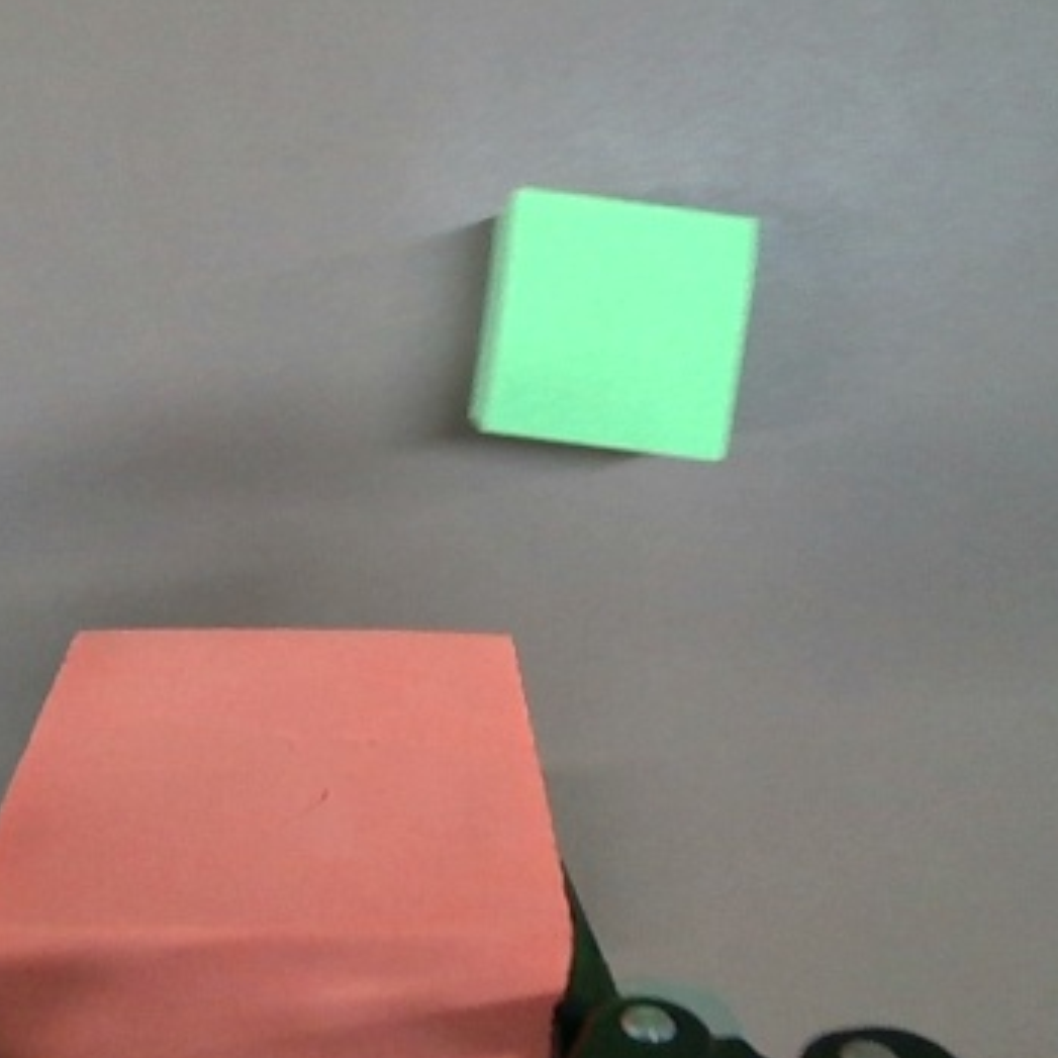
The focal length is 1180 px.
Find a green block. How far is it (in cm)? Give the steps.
Pixel: (616, 298)
Endpoints: (487, 308), (740, 340)
Size in pixels = sqrt((740 - 487)^2 + (340 - 308)^2) = 255 px
Physical size: about 6.2 cm
Distance = focal length * physical size / size in pixels = 1180 * 6.2 / 255 = 28.7 cm
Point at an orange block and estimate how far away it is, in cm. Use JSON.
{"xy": [268, 929], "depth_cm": 11.4}
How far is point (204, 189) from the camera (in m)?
0.347
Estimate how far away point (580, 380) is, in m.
0.289
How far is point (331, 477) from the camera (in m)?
0.355
